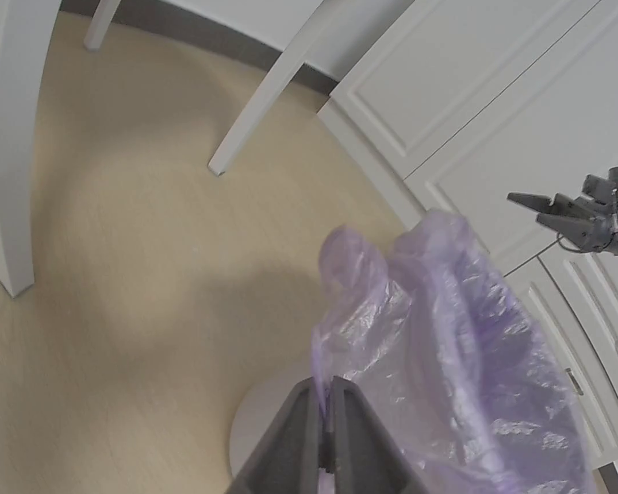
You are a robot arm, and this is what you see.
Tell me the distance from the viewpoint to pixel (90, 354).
21.8 cm

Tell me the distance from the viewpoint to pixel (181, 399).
24.9 cm

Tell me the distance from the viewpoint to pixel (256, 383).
30.7 cm

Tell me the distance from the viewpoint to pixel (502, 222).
71.1 cm

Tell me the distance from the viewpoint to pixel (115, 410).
20.6 cm

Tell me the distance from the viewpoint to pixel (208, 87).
62.1 cm

